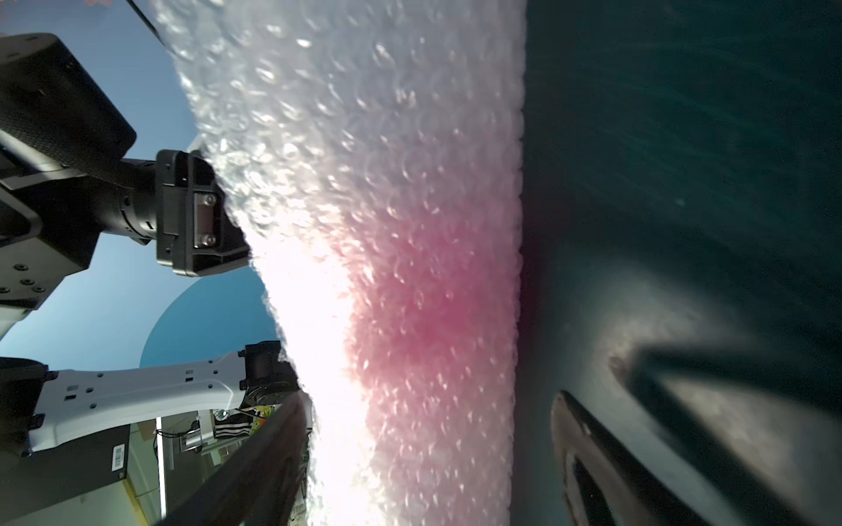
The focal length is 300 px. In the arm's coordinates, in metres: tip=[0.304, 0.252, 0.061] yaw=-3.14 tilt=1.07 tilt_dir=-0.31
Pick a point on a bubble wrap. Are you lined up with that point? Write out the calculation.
Bubble wrap: at (358, 103)
Going straight down, the gripper lands at: (544, 374)
Error right in the picture ≈ -0.004 m
Error up in the picture ≈ 0.087 m
Picture right, in the arm's axes = (cos(yaw), sin(yaw)) = (cos(-3.14), sin(-3.14)) = (-1.000, -0.002)
Picture up, in the arm's axes = (-sin(yaw), cos(yaw)) = (0.002, -1.000)
Move = error right × picture right + error up × picture up = -0.004 × (-1.000, -0.002) + 0.087 × (0.002, -1.000) = (0.004, -0.087) m
Goal = tip + move = (0.304, 0.252) + (0.004, -0.087) = (0.308, 0.165) m
Length of the move = √(0.004² + (-0.087)²) = 0.087 m
Lined up (within 0.02 m)? 0.087 ≥ 0.02, so no
